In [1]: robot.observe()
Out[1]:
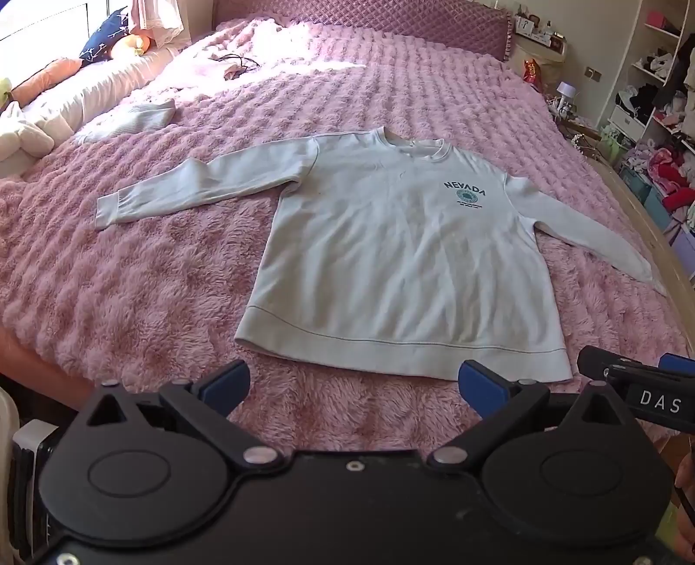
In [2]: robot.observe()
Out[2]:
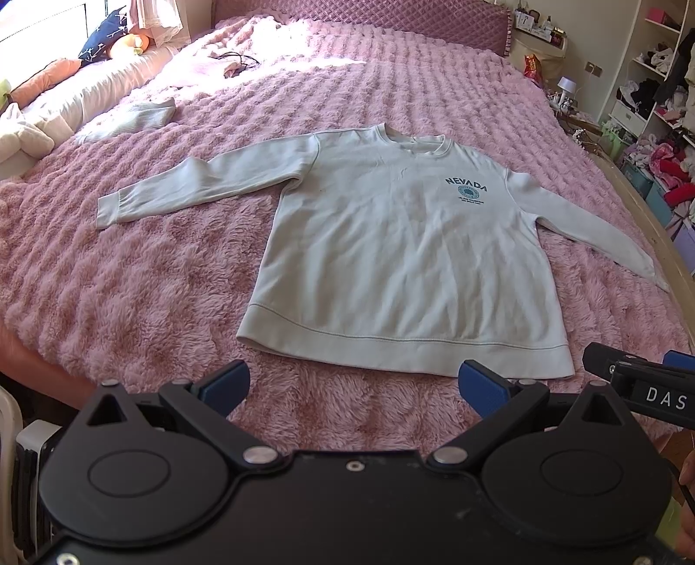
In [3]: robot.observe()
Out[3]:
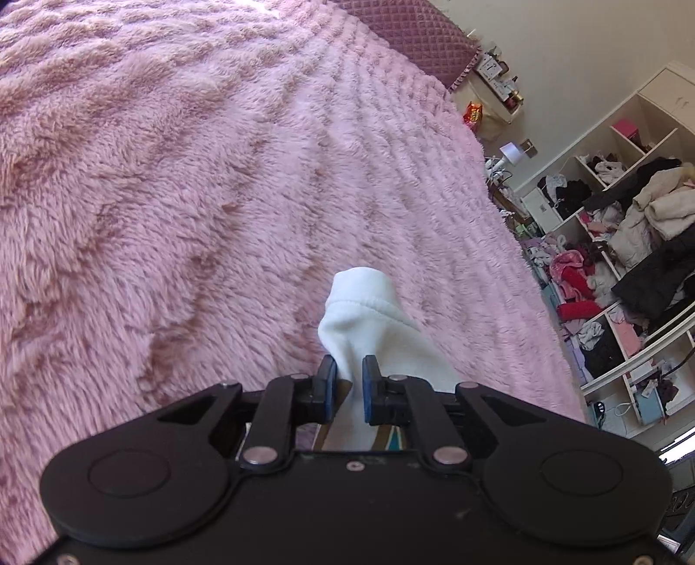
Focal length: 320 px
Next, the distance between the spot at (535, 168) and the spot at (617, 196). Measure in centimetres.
Roughly 71.6 cm.

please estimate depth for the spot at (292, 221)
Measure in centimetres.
Roughly 22.8 cm.

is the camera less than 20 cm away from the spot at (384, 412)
Yes.

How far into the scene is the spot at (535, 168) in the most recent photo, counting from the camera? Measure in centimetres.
Roughly 218.0 cm.

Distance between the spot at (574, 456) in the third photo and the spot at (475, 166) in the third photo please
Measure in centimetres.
Roughly 122.3 cm.

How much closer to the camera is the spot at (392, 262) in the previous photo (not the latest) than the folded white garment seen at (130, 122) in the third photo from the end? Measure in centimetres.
21.2 cm.

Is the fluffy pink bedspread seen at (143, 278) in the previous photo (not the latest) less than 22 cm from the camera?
No.

